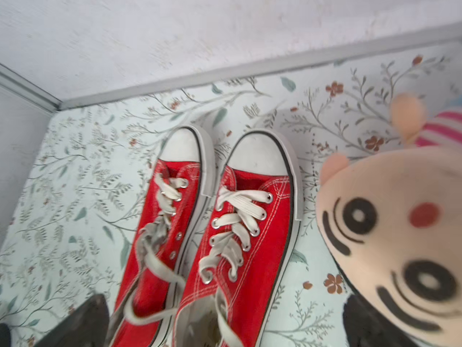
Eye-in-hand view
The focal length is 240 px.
If this photo were turned upside down, would the white toe cap at (257,156) show up to the left or right of the shoe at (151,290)?
Options: left | right
=> left
Reading this photo left to right like a line of text, which comes first, the white toe cap at (257,156) or the shoe?
Options: the white toe cap | the shoe
=> the shoe
Which has less clearance from the photo's bottom edge, the white toe cap at (257,156) or the shoe?
Options: the white toe cap | the shoe
=> the shoe
